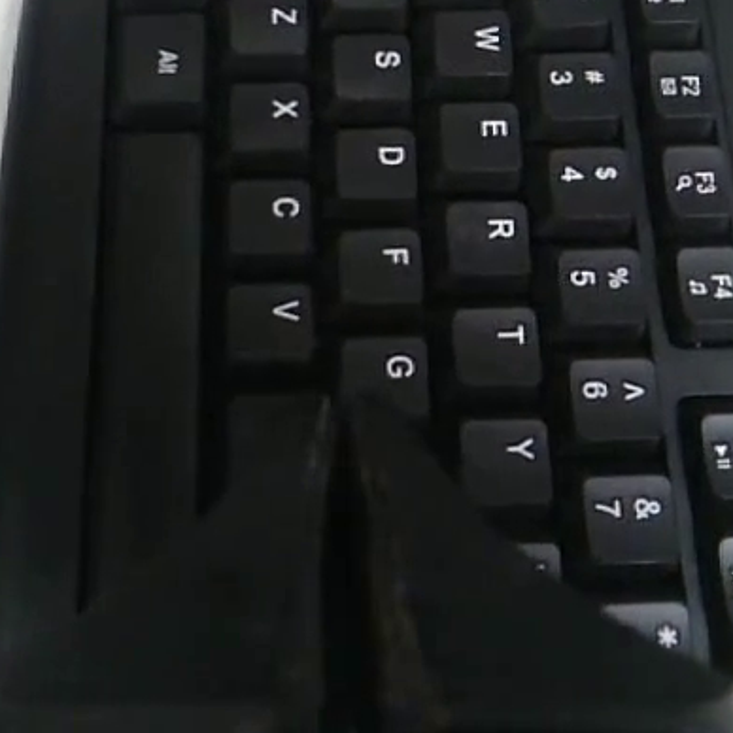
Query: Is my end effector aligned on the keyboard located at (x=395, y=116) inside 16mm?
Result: no
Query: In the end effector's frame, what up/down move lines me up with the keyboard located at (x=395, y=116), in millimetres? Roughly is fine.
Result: up 37mm
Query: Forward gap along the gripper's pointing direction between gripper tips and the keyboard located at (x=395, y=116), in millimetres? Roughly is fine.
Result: 67mm
